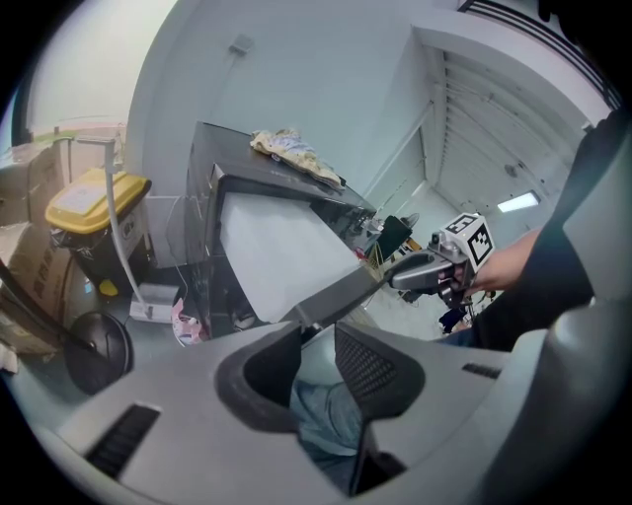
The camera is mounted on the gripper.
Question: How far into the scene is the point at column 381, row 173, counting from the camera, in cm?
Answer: 180.4 centimeters

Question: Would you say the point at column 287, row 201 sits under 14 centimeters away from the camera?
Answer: nope

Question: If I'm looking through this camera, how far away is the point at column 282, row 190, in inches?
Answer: 8.5 inches

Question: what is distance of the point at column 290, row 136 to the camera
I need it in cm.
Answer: 38.5 centimeters

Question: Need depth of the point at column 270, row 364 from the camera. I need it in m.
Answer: 0.074 meters

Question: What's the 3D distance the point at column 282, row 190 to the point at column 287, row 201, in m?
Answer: 0.032 meters

